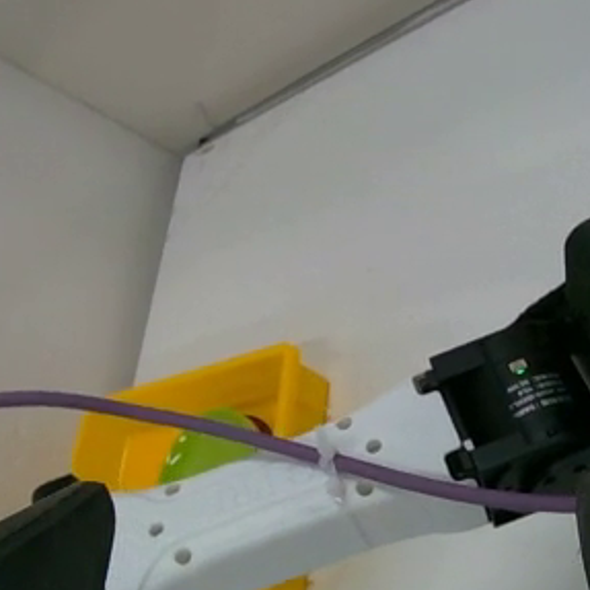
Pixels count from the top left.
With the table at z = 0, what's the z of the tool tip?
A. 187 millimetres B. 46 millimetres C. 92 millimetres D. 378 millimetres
D. 378 millimetres
